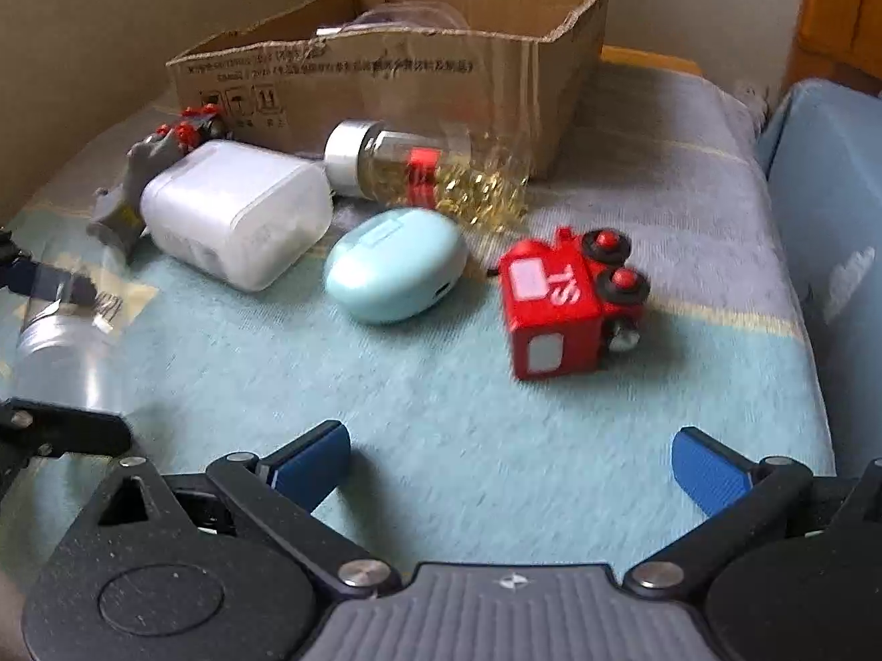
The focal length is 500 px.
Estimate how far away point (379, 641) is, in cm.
4.4
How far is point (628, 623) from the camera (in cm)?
4.8
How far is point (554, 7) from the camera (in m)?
0.39
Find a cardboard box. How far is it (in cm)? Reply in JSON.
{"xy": [509, 76], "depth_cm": 21.0}
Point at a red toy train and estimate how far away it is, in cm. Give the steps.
Position in the image: (572, 300)
Edge pixels: (504, 310), (649, 287)
Apparent size = sqrt((649 - 504)^2 + (310 - 287)^2) = 147 px
Real size: about 5.0 cm
Depth = focal length * real size / apparent size = 500 * 5.0 / 147 = 17.0 cm
